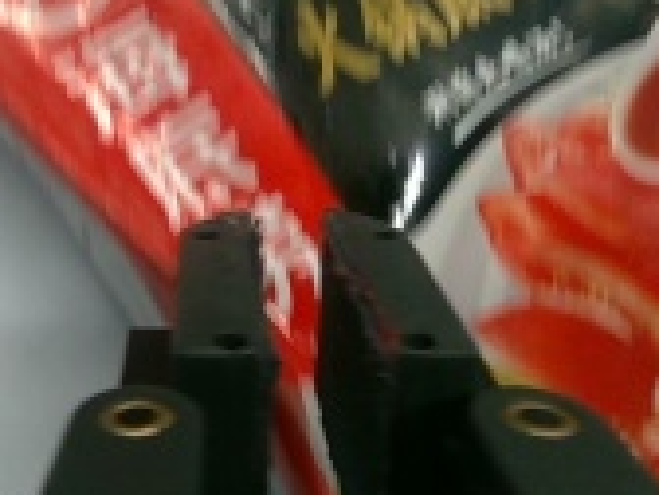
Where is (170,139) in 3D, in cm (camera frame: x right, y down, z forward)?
(-2.4, -1.6, 12.8)

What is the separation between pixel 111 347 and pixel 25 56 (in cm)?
5.1

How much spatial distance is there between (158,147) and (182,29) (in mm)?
26

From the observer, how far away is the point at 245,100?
0.451 ft

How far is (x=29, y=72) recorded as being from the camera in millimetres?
123

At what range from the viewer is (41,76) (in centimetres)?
12.4

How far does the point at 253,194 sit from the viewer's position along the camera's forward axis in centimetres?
12.6

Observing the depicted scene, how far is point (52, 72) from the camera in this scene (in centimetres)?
12.5

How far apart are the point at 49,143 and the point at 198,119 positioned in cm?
2.4

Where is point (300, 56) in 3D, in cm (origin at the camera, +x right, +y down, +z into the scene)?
(-0.6, -3.3, 14.9)

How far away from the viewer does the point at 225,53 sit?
5.59 inches

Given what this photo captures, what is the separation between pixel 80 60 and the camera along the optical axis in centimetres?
12.9

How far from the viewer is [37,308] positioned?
144mm

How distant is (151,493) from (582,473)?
0.03m

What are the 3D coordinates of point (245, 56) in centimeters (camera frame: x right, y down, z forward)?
(-1.5, -3.2, 14.4)

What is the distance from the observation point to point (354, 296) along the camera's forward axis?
89 millimetres

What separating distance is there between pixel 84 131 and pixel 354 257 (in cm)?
5.1
